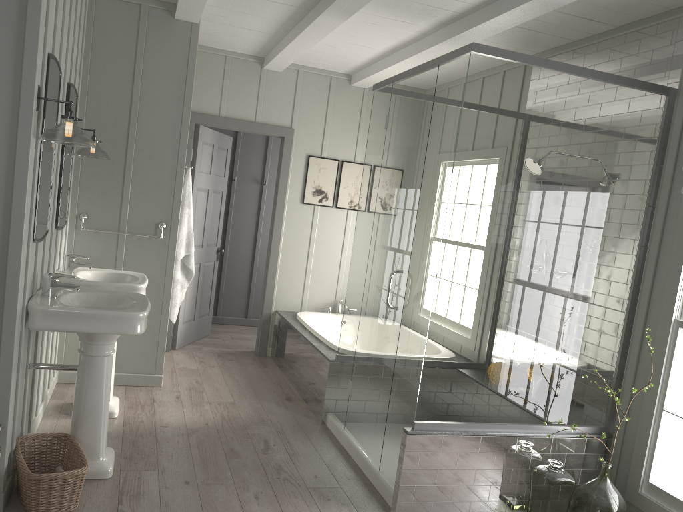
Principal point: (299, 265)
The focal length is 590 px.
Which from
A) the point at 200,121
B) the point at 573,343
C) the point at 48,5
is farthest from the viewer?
the point at 200,121

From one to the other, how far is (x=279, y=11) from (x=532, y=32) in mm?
1664

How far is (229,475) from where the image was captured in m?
3.20

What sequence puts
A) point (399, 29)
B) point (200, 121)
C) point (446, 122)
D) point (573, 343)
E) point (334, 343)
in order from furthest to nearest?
point (200, 121), point (334, 343), point (399, 29), point (573, 343), point (446, 122)

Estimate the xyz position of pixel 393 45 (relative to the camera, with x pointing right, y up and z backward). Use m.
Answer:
(0.71, 1.67, -4.48)

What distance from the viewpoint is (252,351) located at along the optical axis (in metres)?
5.88

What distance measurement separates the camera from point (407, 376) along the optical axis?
3091 millimetres

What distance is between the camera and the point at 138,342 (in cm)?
440

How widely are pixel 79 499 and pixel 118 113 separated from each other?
258 centimetres

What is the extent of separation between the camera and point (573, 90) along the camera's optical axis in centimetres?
296

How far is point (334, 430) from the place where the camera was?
3.98 meters

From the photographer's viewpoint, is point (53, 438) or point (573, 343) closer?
point (53, 438)

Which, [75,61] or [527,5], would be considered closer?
[527,5]

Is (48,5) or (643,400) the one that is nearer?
(48,5)

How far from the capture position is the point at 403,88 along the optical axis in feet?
11.4

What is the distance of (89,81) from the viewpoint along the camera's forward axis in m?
4.08

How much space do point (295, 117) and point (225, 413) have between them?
2.83 meters

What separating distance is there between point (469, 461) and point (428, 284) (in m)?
0.95

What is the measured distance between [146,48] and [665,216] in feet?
11.2

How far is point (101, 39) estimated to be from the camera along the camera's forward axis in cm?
406

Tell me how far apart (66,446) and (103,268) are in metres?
1.60

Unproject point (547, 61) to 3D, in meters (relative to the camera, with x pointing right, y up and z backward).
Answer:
(1.21, 1.00, -2.88)

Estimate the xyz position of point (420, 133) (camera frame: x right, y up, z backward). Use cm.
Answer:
(66, 72, -321)
